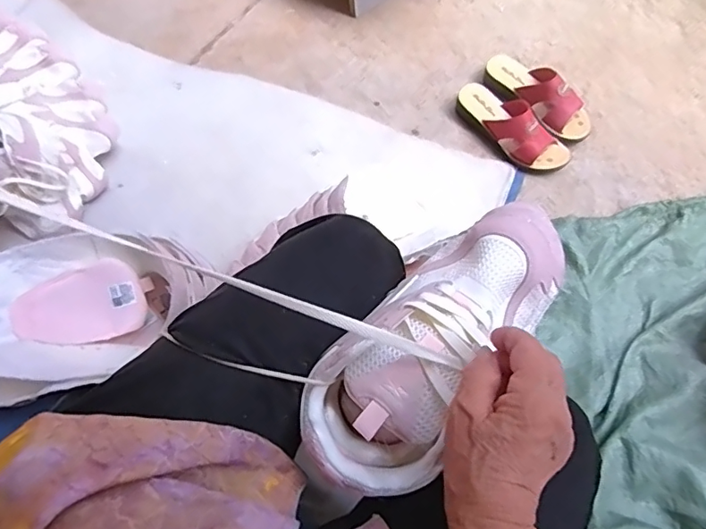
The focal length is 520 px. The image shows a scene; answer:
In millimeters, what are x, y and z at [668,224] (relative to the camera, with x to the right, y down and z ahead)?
(547, -69, 897)

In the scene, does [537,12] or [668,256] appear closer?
[668,256]

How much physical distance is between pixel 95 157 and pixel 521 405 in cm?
86.0

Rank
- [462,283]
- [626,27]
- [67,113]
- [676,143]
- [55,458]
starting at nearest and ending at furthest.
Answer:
1. [55,458]
2. [462,283]
3. [67,113]
4. [676,143]
5. [626,27]

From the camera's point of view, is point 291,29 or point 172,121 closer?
point 172,121

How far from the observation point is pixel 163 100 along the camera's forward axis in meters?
0.963

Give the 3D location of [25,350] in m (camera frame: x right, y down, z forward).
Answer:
(-0.320, 0.084, 0.504)

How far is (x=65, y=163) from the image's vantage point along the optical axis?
33.12 inches

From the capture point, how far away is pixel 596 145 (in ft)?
3.177

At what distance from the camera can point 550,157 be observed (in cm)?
93.6

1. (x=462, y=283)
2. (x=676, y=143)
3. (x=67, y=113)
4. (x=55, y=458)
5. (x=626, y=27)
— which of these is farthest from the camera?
(x=626, y=27)

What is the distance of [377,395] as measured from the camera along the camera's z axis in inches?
14.26

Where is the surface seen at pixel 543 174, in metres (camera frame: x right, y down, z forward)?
(0.349, -0.164, 0.944)

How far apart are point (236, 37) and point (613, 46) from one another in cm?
78.2

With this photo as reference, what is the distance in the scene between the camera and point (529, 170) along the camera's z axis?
944 mm

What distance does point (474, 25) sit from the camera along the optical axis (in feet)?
3.596

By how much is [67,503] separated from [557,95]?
0.949m

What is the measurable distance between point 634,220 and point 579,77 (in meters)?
0.331

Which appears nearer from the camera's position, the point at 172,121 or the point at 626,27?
the point at 172,121

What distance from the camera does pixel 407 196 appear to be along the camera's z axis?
78.5 centimetres

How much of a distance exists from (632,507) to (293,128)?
2.633ft

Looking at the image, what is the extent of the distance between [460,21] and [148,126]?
2.210 ft

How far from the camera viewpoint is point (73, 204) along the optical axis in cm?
85.6
